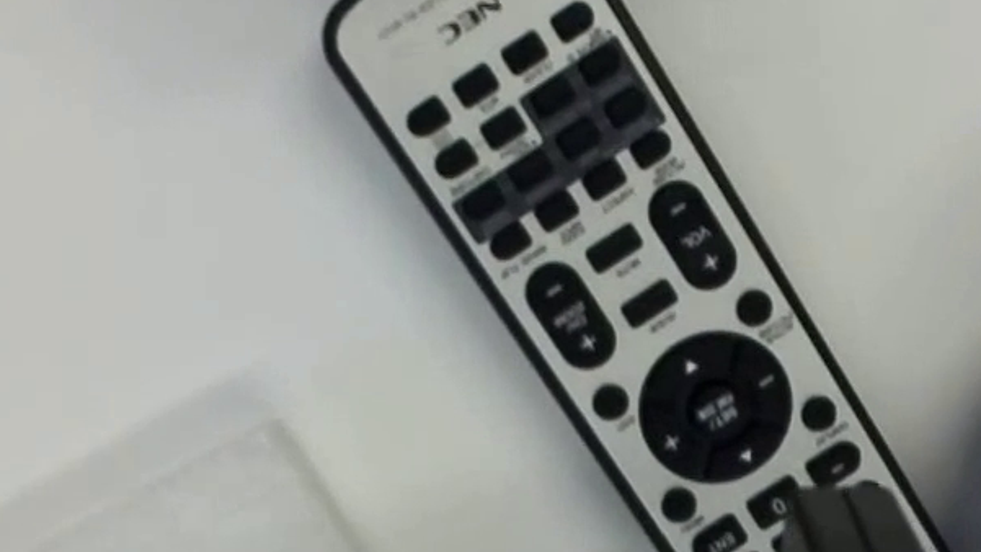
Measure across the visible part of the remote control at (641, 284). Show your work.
True size ≈ 4.9 cm
Endpoints: (528, 353), (750, 219)
Apparent size = √((750 - 528)² + (353 - 219)²) = 259 px
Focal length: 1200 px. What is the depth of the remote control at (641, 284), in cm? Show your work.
Depth = focal length · true size / apparent size = 1200 · 4.9 / 259 = 22.7 cm
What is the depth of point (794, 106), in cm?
24.3
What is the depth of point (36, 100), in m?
0.23
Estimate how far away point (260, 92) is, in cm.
23.0
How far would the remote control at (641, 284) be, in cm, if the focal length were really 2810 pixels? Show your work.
Depth = focal length · true size / apparent size = 2810 · 4.9 / 259 = 53.2 cm
